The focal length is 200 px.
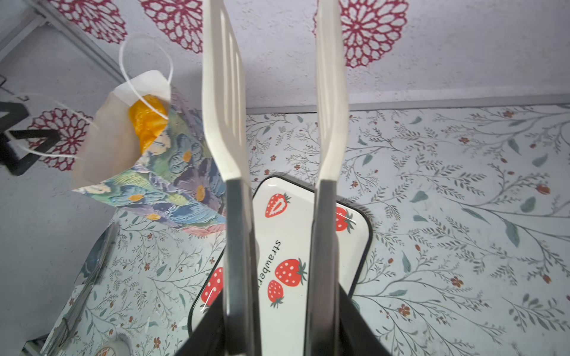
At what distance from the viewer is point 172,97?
1.053 feet

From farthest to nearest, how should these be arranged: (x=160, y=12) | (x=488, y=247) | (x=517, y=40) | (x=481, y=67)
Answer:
(x=160, y=12) > (x=481, y=67) > (x=517, y=40) > (x=488, y=247)

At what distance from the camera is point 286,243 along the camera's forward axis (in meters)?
0.418

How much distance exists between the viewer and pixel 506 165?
353 mm

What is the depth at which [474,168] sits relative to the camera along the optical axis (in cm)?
36.7

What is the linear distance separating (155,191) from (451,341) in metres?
0.486

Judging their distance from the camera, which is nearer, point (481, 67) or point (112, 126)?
point (112, 126)

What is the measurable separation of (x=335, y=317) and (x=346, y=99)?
0.073 m

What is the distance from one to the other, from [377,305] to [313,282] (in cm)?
34.6

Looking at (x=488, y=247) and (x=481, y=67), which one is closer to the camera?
(x=488, y=247)

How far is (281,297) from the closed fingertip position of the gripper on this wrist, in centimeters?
33.0

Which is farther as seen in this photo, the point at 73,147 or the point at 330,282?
the point at 73,147

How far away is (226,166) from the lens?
76 mm

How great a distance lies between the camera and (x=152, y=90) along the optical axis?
39.0cm

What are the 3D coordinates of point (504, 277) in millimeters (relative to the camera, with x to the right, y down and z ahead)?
(330, 144, 296)

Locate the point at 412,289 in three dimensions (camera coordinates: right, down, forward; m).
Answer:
(0.212, 0.175, 0.325)

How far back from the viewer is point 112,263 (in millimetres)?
556

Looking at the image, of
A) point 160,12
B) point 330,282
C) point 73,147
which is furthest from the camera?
point 73,147

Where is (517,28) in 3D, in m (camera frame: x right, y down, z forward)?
(0.395, -0.228, 0.334)

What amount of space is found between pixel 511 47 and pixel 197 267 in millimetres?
747

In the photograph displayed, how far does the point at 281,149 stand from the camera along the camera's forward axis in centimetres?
52.8

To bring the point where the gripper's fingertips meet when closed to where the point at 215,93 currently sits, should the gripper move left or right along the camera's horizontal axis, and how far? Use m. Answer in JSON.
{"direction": "left", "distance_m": 0.028}

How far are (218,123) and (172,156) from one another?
26.8 centimetres

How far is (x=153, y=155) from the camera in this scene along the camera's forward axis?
277mm

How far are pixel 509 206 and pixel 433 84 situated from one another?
0.891ft

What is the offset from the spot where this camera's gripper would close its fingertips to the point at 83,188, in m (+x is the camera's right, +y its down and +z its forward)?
(-0.268, -0.032, 0.172)

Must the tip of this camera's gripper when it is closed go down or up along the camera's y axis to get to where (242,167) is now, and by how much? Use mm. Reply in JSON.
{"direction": "up", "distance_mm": 53}
